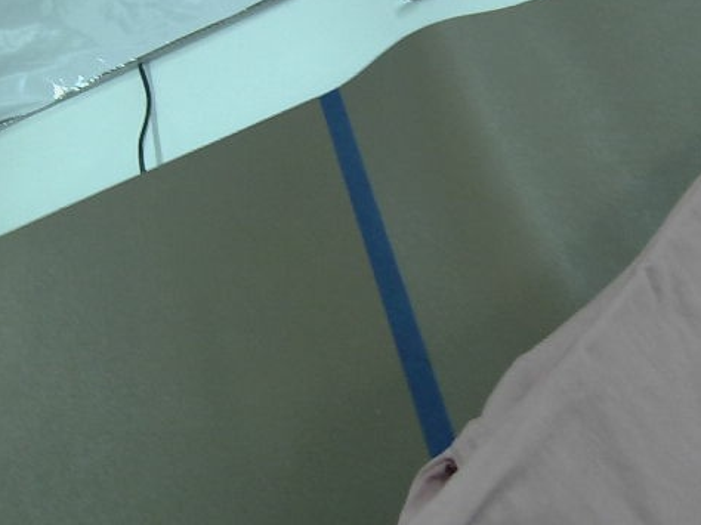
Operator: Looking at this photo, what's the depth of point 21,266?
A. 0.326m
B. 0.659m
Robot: A
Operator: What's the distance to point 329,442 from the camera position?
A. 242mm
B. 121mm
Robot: A
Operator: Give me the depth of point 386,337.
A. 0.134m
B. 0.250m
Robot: B
